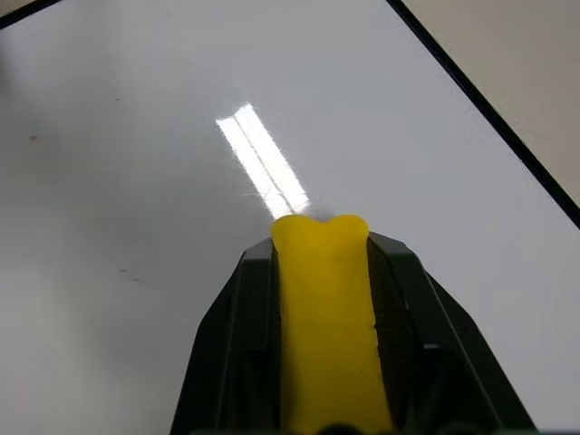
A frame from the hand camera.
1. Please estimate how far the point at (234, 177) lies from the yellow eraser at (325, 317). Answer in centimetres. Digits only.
6.1
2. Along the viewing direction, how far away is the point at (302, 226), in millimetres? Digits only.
96
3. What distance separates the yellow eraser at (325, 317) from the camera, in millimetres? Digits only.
83
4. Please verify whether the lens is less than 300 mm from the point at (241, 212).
Yes.
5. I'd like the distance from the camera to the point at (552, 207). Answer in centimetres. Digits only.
12.1
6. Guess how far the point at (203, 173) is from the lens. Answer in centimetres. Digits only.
12.4
